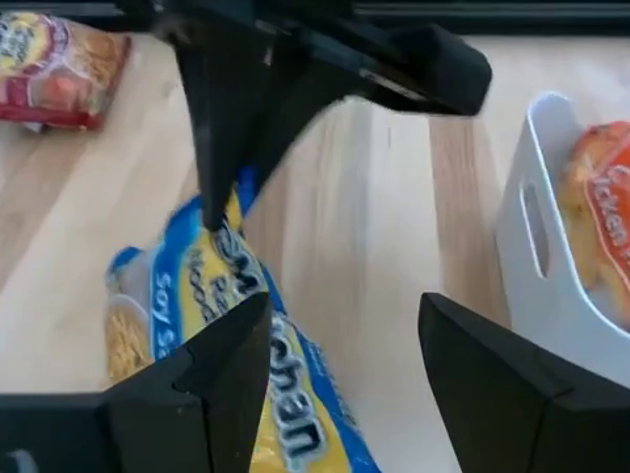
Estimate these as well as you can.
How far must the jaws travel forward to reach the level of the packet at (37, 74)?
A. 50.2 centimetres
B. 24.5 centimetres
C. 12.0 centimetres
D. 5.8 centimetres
B. 24.5 centimetres
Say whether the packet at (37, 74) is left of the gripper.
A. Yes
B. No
A. Yes
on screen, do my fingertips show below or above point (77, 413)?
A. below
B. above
B. above
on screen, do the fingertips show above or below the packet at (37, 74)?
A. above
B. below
B. below
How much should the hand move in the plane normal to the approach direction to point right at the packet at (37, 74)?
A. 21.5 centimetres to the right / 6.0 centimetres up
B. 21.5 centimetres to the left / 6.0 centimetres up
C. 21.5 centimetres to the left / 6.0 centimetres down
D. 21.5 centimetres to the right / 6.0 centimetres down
B. 21.5 centimetres to the left / 6.0 centimetres up
